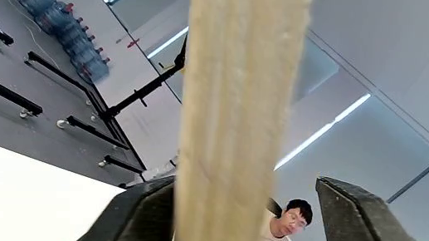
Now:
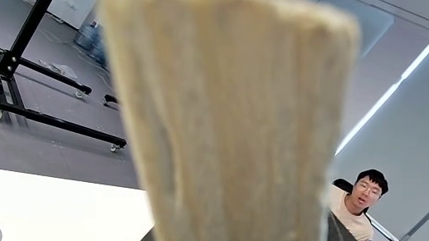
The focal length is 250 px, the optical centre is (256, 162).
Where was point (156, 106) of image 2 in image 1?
moved
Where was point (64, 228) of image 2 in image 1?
out of view
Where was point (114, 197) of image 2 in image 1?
[12, 164]
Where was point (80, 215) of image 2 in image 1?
out of view
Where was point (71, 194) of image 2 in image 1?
out of view
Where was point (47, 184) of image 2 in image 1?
out of view
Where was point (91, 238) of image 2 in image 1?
out of view
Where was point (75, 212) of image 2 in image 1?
out of view
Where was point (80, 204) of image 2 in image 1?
out of view
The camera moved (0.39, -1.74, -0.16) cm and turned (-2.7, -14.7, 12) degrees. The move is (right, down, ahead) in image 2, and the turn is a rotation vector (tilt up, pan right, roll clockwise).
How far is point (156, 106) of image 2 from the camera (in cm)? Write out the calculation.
In image 1: it moved, so can't triangulate
Depth by eye ≈ 4.3 cm
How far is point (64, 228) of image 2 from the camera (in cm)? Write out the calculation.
In image 1: out of view, so can't triangulate
Depth by eye ≈ 38.3 cm
